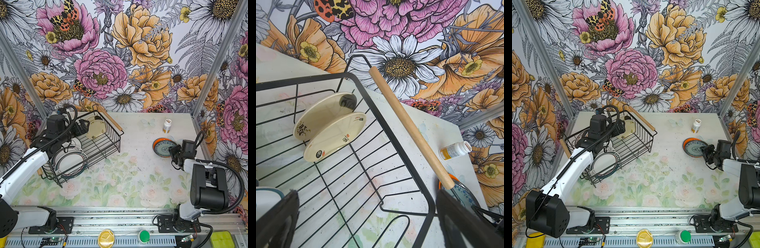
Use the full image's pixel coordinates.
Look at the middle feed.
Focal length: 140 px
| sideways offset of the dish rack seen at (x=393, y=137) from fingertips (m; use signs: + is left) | -0.053 |
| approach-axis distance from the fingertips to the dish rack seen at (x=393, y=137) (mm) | 175 |
